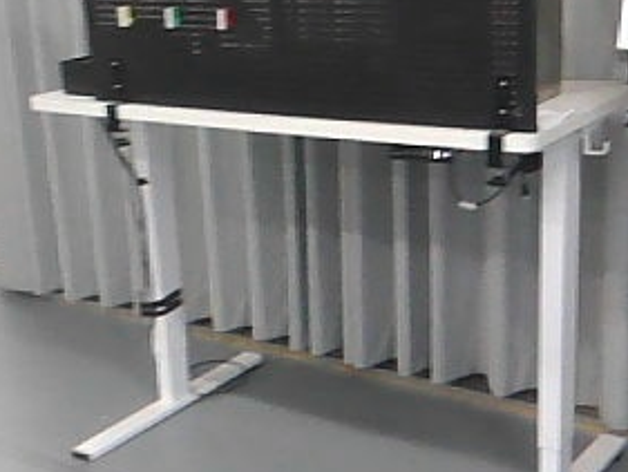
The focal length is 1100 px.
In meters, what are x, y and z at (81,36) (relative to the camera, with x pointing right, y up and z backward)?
(-0.664, 0.568, -3.239)

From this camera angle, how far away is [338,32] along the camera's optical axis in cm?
190.9

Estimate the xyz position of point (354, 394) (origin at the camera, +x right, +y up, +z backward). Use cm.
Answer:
(10.3, -40.4, -277.8)

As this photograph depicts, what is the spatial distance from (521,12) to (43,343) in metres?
1.983

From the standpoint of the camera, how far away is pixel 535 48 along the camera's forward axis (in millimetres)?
1718

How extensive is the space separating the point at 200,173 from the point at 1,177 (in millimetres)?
837

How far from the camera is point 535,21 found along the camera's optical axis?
170.6cm

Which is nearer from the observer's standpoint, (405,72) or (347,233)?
(405,72)

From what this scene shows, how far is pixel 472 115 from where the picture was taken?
1803 millimetres

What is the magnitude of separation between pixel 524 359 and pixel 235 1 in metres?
1.138

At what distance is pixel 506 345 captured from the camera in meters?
2.614

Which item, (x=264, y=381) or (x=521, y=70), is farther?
(x=264, y=381)

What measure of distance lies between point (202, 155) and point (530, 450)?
1219 mm

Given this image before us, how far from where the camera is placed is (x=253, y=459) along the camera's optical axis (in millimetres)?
2477

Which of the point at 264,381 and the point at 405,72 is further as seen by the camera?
the point at 264,381

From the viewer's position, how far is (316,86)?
6.449ft

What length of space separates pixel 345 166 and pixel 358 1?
903 millimetres

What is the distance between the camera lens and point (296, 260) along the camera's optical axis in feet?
9.598

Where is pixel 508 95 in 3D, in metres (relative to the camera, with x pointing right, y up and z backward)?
(0.308, 0.222, -1.759)

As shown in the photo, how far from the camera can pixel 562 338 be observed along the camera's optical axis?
2051 mm

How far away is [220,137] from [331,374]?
70.7cm
